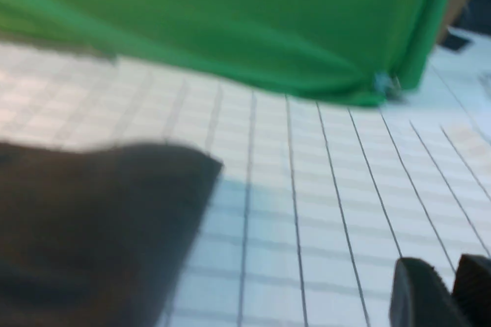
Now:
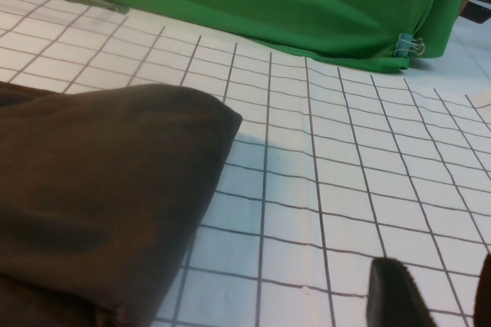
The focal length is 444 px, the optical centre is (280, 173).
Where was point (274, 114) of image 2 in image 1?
[256, 152]
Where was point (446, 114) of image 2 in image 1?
[419, 144]
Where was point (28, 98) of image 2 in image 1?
[23, 156]
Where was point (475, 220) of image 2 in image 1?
[444, 246]
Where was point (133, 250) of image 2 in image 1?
[121, 299]
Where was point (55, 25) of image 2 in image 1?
[48, 77]
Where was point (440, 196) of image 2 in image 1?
[412, 225]
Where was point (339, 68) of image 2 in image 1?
[318, 106]
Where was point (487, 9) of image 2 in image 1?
[465, 38]
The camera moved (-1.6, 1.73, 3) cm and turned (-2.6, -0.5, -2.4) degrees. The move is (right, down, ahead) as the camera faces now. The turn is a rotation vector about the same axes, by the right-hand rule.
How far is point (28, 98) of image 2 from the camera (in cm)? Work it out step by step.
In image 1: (23, 156)
Lens distortion: small
Without the rotation = (23, 156) rotated by (2.6, 0.5, 2.4) degrees = (29, 125)
Disparity in y = 125 - 98 = 27 px
Pixels from centre = 125 - 173 = -48 px
Depth = (focal length · move down - pixels from centre · move ahead) / disparity = (444 · 1.73 - (-48) · 3) / 27 = (768.12 - (-144)) / 27 = 912.12 / 27 = 33.8 cm
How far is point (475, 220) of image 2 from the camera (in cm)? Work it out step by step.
In image 1: (444, 246)
Lens distortion: small
Without the rotation = (444, 246) rotated by (2.6, 0.5, 2.4) degrees = (445, 232)
Disparity in x = 445 - 475 = -30 px
Pixels from centre = 445 - 280 = 165 px
Depth = (focal length · move right - pixels from centre · move ahead) / disparity = (444 · (-1.6) - 165 · 3) / (-30) = (-710.4 - 495) / (-30) = -1205.4 / (-30) = 40.2 cm
